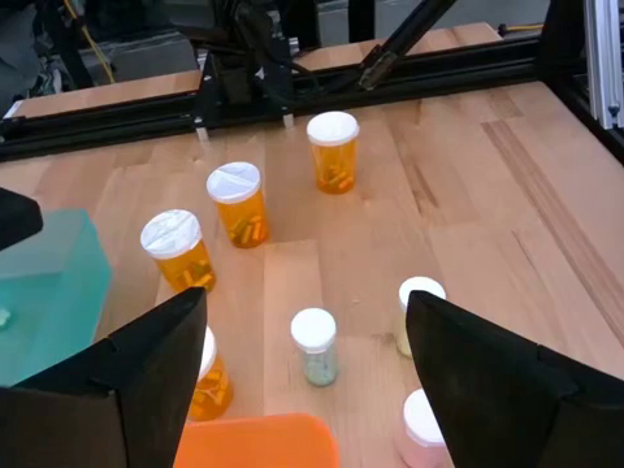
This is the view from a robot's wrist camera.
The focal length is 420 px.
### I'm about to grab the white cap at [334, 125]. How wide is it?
1.8 inches wide.

